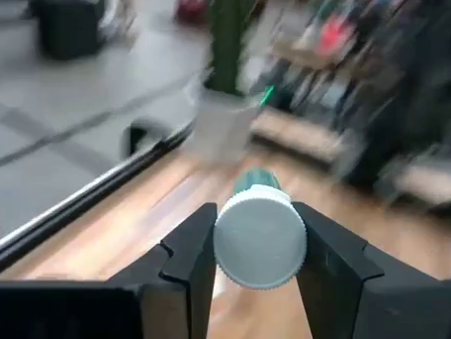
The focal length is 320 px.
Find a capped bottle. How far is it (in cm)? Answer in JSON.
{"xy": [260, 239], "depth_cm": 8.8}
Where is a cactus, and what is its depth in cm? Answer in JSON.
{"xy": [225, 32], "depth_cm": 52.8}
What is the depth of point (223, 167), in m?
0.642
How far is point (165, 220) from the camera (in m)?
0.499
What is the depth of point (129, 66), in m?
3.582
